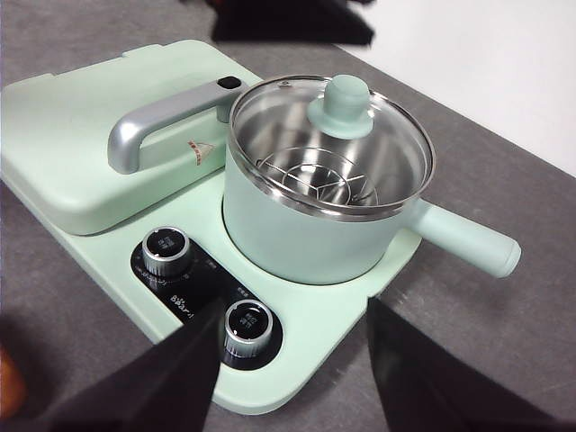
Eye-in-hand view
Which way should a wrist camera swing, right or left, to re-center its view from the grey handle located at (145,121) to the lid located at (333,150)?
right
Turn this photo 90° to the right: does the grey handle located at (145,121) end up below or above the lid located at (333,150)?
above
